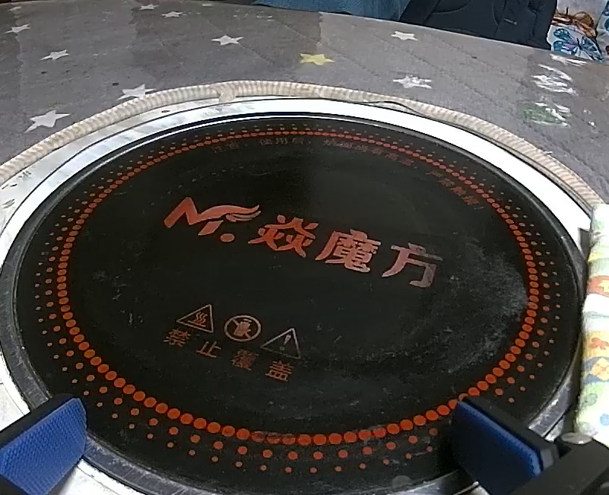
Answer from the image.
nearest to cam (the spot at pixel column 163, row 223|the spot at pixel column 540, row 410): spot at pixel column 540, row 410
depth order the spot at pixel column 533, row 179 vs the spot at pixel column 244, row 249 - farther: spot at pixel column 533, row 179
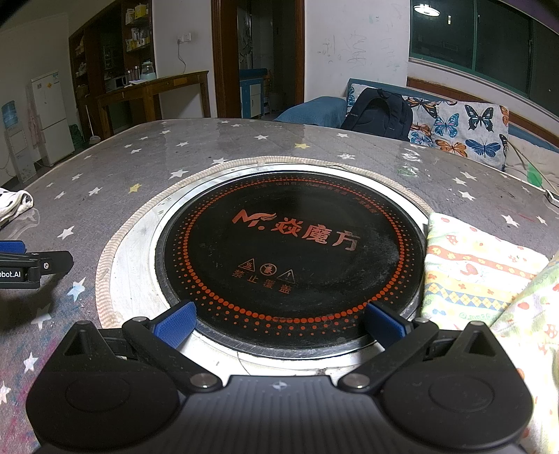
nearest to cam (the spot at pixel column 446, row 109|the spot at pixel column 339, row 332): spot at pixel column 339, row 332
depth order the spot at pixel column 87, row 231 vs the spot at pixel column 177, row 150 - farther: spot at pixel column 177, row 150
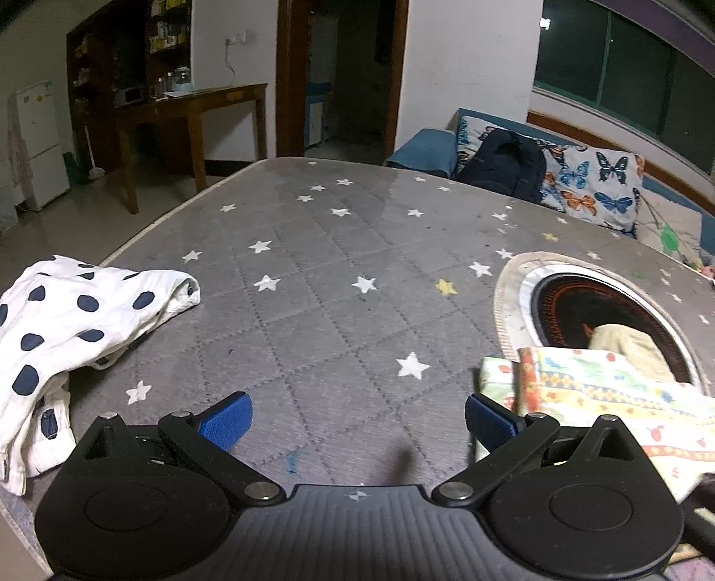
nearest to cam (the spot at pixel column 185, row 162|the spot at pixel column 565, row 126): spot at pixel column 565, row 126
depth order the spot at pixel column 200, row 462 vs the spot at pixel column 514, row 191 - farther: spot at pixel column 514, row 191
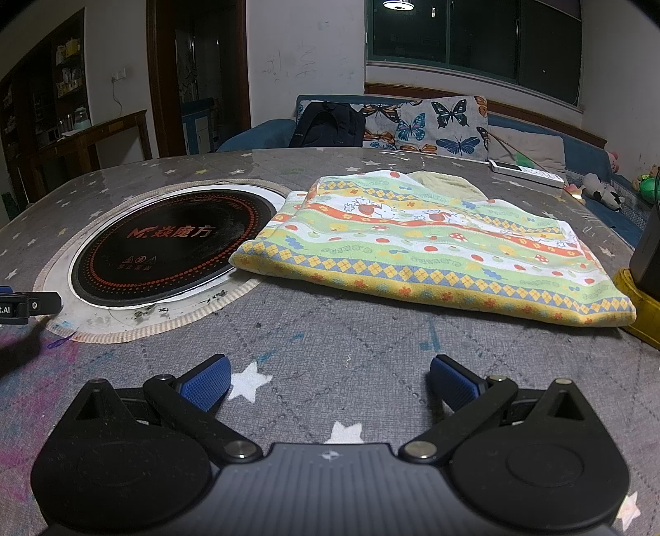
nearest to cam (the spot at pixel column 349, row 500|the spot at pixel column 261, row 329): spot at pixel column 349, row 500
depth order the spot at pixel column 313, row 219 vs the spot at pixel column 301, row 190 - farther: spot at pixel column 301, row 190
